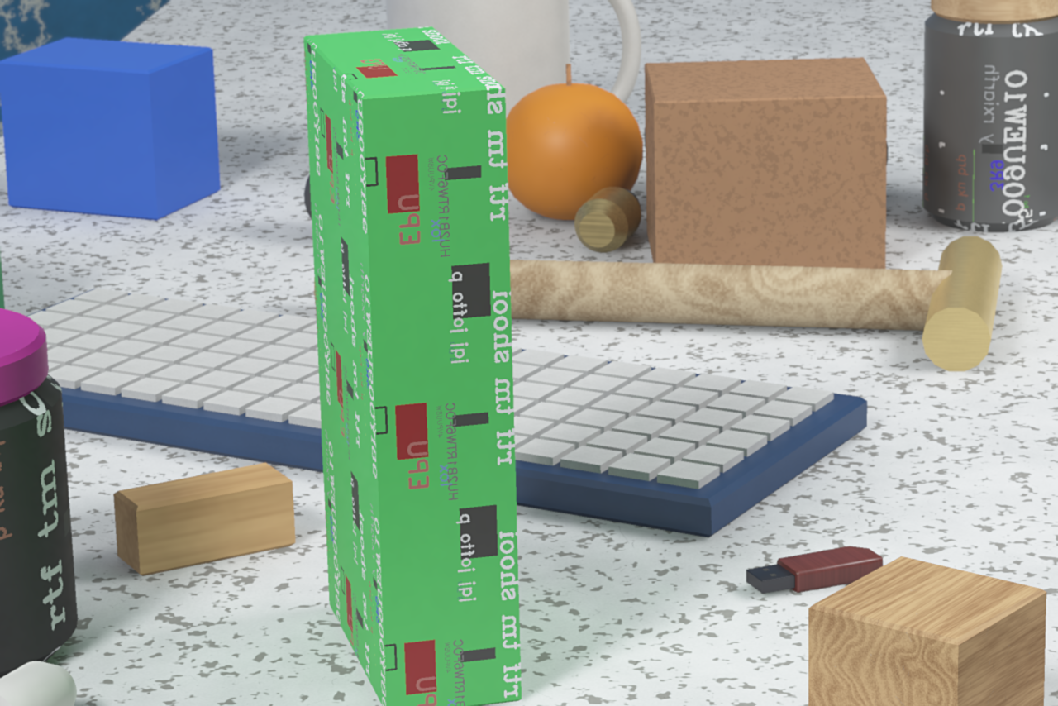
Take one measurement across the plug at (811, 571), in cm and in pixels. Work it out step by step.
Physical size ≈ 4.6 cm
Edge pixels: (747, 582), (882, 559)
Size in pixels = √((882 − 747)² + (582 − 559)²) = 137 px
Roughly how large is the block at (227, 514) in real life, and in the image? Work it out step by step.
Physical size ≈ 6.0 cm
Edge pixels: (116, 536), (292, 502)
Size in pixels = √((292 − 116)² + (536 − 502)²) = 179 px
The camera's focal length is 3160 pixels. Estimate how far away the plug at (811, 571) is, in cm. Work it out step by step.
Depth = focal length × physical size ÷ size in pixels = 3160 × 4.6 ÷ 137 = 106.1 cm
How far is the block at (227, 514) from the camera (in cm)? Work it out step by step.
Depth = focal length × physical size ÷ size in pixels = 3160 × 6.0 ÷ 179 = 105.9 cm
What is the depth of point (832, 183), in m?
1.37
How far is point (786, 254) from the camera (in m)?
1.38
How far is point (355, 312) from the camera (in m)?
0.92
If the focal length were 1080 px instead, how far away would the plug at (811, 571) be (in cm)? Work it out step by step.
Depth = focal length × physical size ÷ size in pixels = 1080 × 4.6 ÷ 137 = 36.3 cm
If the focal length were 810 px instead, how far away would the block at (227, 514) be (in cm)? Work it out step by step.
Depth = focal length × physical size ÷ size in pixels = 810 × 6.0 ÷ 179 = 27.2 cm
